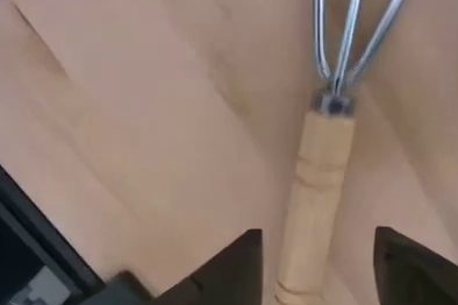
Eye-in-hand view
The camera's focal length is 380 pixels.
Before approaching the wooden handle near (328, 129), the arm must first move 0.3 centimeters right and 2.8 centimeters up.
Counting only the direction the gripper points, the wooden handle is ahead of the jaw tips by 2.3 centimeters.
